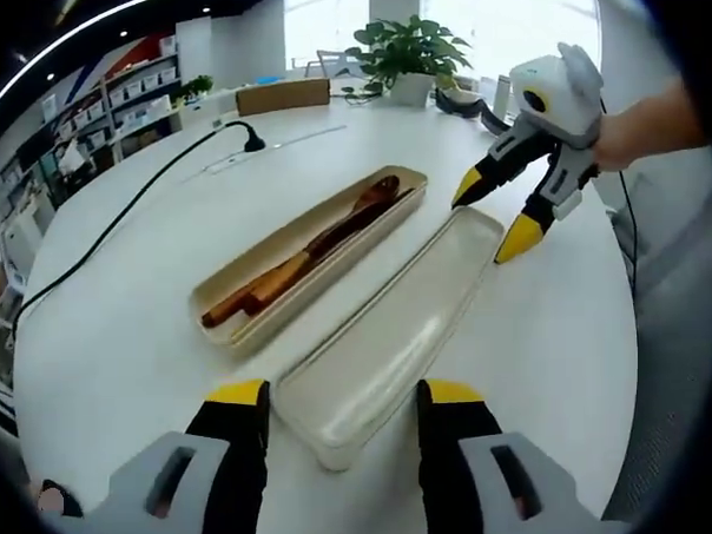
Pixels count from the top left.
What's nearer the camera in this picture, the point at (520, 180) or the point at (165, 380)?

The point at (165, 380).

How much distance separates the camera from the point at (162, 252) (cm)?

19.0 cm.

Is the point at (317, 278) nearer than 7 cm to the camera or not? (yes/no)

No.

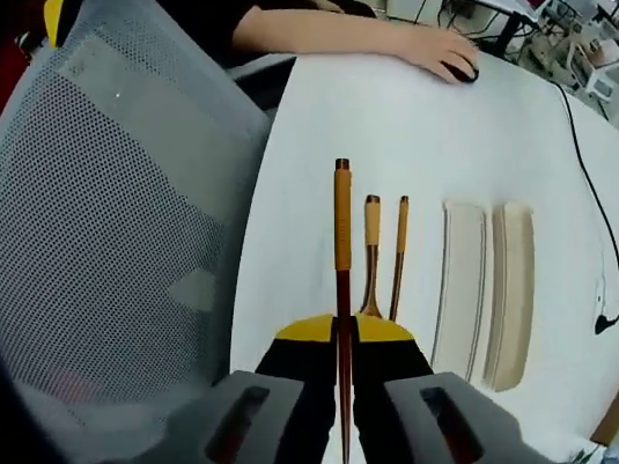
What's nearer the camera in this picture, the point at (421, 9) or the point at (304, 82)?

The point at (304, 82).

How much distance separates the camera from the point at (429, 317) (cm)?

23.0 cm.

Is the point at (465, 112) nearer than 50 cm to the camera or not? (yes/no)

Yes.

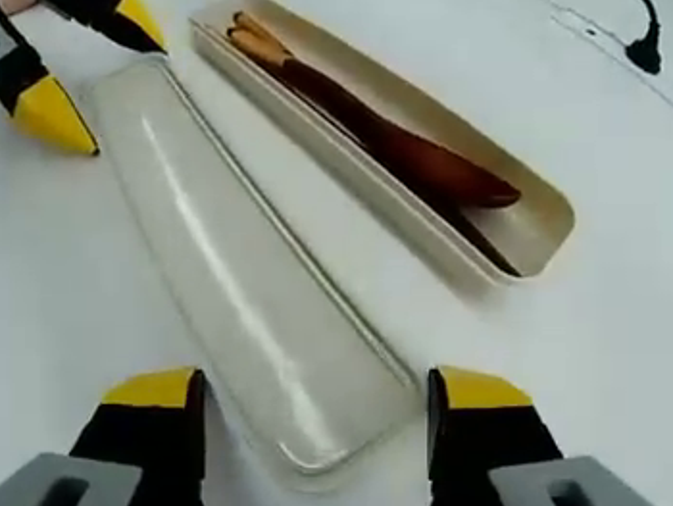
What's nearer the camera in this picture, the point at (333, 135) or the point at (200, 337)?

The point at (200, 337).

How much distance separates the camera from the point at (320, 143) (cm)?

17.4 cm.

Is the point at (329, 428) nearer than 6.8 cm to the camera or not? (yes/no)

No.

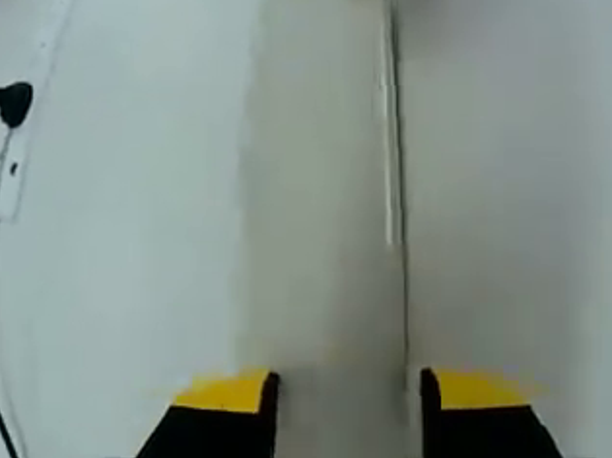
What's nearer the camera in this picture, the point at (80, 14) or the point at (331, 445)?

The point at (331, 445).

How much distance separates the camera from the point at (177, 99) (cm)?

20.6 cm.

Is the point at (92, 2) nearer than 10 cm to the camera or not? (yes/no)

No.

